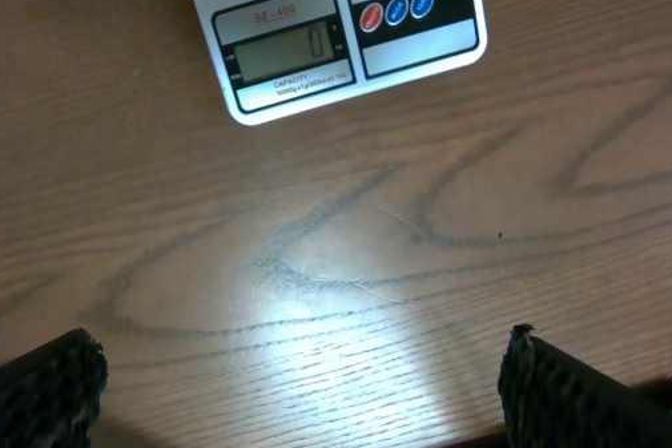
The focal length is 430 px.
(1) What forward distance along the gripper's axis separates the fingertips from the red button at (373,15) (cm)?
Solution: 18.6 cm
(2) What forward distance along the gripper's axis separates the fingertips from the TARE button at (423,0) (cm)?
Solution: 19.0 cm
(3) What forward distance along the gripper's axis separates the fingertips from the scale at (325,35) (cm)?
Solution: 18.2 cm
(4) My fingers vs the scale at (325,35): how far apart, left to right (cm)?
Solution: Right: 1.1 cm
(5) How far do I shift left or right to line up with the red button at (373,15) (cm)?
Solution: Right: 3.7 cm
(6) Which direction and how far sideways to align the fingertips with the TARE button at (423,0) (cm)?
Solution: Right: 6.4 cm
